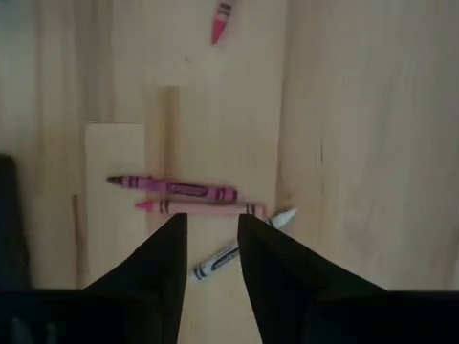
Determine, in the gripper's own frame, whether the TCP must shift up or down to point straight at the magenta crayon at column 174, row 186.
Down
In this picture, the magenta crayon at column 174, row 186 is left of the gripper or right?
Left
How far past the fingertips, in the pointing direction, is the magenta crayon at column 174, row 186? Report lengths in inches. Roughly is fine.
~4in
